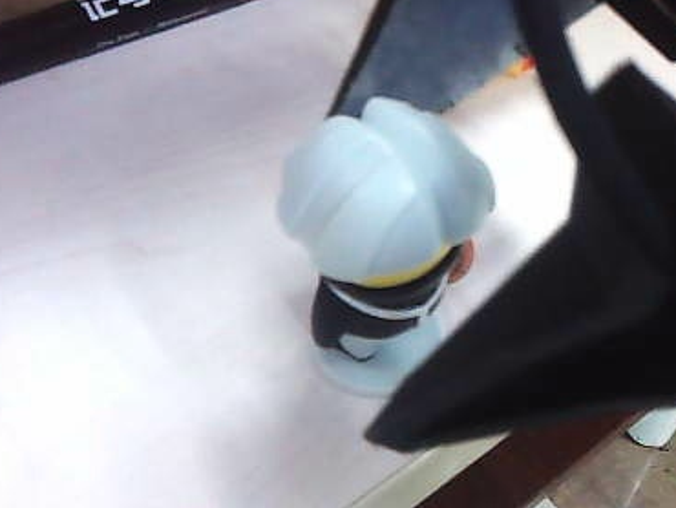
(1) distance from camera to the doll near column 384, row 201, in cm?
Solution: 14.4 cm
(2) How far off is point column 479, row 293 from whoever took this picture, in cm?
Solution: 20.7 cm
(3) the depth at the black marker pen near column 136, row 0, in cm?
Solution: 26.5 cm
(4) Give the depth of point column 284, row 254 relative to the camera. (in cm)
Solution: 21.6 cm
